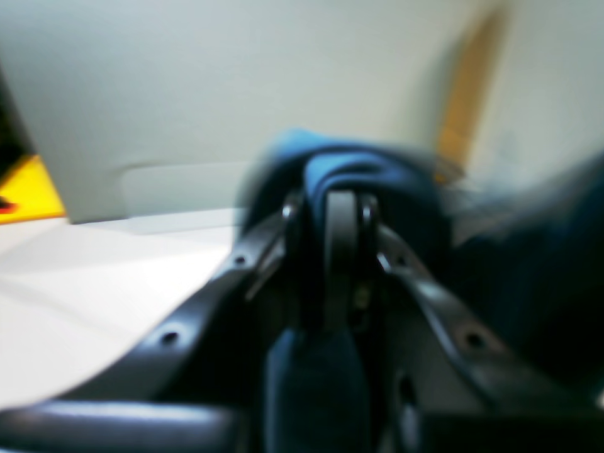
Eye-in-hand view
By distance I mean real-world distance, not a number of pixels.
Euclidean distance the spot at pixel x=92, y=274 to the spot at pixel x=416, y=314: 0.58 m
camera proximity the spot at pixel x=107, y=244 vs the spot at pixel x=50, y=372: the spot at pixel x=50, y=372
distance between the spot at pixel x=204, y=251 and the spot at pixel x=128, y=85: 0.28 m
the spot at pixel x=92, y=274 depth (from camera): 0.53 m
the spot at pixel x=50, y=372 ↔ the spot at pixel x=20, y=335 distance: 0.08 m
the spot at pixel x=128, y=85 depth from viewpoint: 0.54 m
